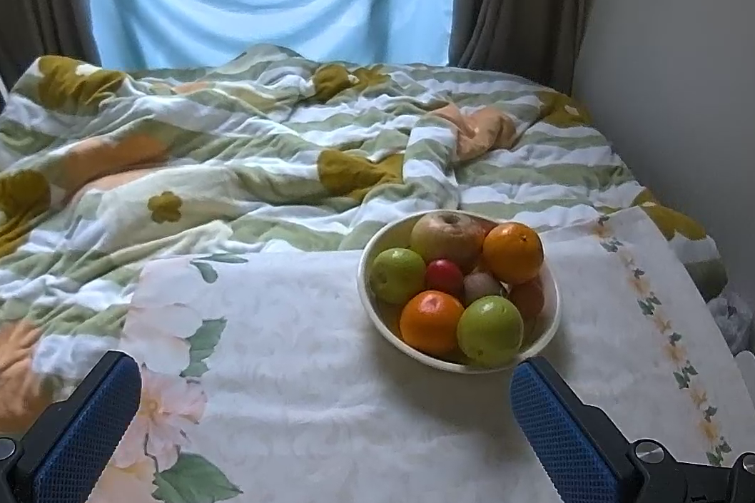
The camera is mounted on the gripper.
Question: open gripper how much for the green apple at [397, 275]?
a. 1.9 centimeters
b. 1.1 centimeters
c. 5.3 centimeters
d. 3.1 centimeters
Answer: c

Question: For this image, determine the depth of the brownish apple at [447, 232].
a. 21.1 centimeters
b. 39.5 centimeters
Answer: b

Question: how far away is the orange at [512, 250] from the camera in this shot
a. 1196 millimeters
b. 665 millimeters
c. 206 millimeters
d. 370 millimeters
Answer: d

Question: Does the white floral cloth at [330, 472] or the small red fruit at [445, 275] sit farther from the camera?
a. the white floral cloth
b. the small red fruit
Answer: b

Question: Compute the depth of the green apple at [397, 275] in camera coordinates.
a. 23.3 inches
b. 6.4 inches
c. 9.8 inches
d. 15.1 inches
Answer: d

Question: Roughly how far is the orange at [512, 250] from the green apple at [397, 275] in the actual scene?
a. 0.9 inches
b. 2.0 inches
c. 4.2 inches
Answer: c

